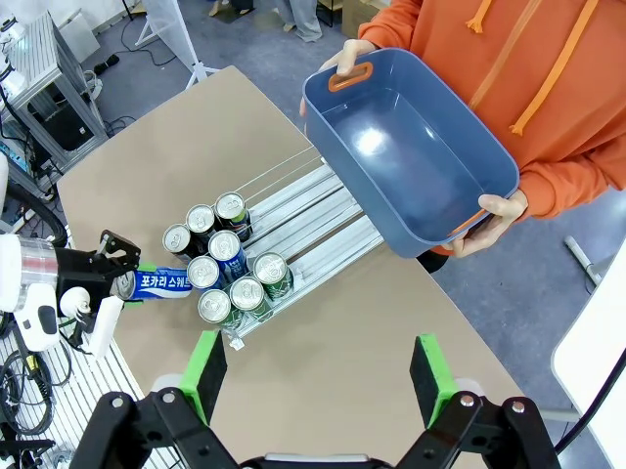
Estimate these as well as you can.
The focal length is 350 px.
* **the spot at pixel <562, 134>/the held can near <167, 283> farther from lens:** the held can near <167, 283>
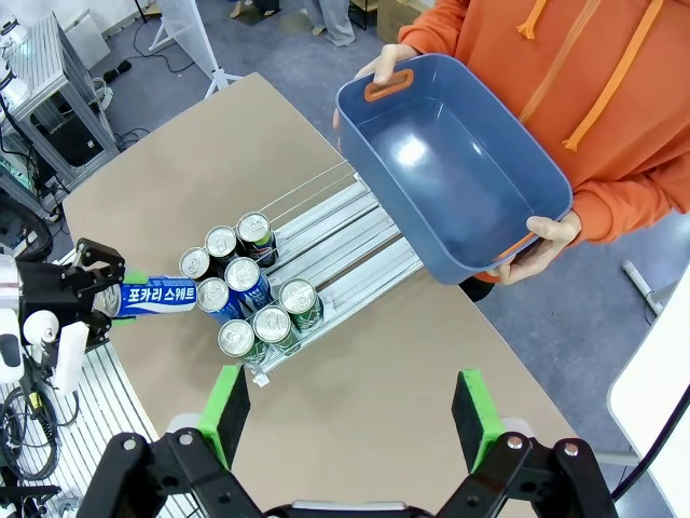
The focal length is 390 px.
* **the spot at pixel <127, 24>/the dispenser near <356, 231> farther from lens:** the spot at pixel <127, 24>
